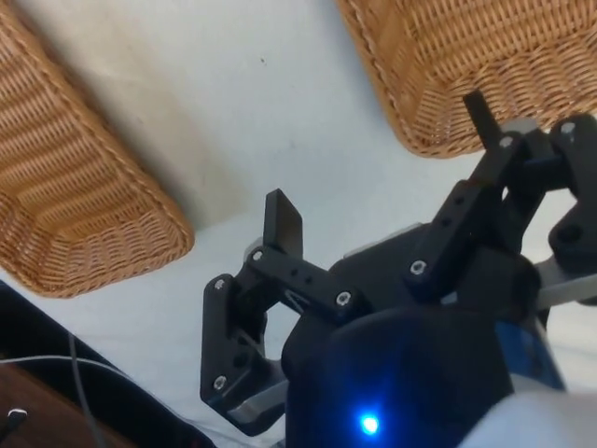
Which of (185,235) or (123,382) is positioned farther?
(123,382)

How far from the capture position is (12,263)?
0.55 m

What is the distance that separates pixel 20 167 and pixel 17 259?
94 millimetres

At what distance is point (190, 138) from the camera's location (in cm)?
51.3

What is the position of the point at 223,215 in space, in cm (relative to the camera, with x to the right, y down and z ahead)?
(-7.9, -2.0, 58.5)

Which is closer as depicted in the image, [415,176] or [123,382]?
[415,176]

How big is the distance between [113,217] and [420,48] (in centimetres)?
33.2

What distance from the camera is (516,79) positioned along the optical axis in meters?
0.43

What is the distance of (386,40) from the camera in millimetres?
393

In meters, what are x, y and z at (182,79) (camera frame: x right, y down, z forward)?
(-0.097, -0.127, 0.469)

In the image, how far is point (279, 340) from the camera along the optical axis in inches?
29.81

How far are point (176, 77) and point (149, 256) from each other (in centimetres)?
17.7

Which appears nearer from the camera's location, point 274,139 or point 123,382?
point 274,139

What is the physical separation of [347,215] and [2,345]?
613 mm

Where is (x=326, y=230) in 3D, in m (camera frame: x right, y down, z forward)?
(0.029, -0.004, 0.597)

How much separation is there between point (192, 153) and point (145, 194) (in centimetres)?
6.9

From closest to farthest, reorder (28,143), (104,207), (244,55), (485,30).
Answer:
(485,30) < (244,55) < (28,143) < (104,207)

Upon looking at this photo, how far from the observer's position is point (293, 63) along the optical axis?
45.6cm

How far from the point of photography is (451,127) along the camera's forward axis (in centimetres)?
44.1

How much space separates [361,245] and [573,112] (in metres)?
0.26

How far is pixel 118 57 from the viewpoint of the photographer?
45.6 centimetres

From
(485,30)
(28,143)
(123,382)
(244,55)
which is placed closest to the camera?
(485,30)

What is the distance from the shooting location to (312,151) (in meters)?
0.52
